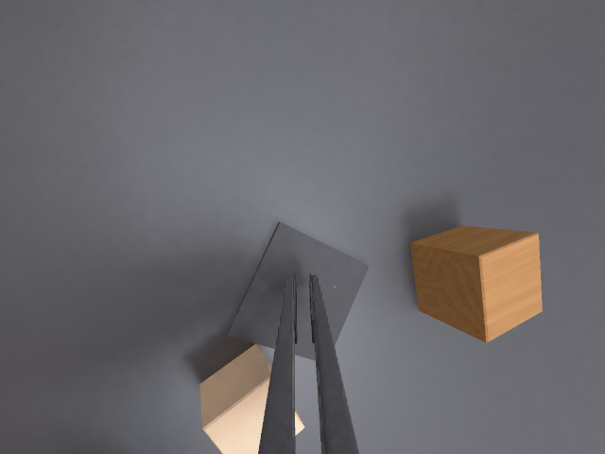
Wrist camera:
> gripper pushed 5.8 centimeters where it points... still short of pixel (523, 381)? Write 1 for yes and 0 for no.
0
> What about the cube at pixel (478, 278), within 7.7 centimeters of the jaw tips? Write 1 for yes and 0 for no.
0
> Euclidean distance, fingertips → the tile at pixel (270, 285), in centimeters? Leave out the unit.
1.9
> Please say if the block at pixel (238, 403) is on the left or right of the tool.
left
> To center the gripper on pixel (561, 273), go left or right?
right
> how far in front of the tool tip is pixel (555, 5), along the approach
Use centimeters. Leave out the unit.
18.6
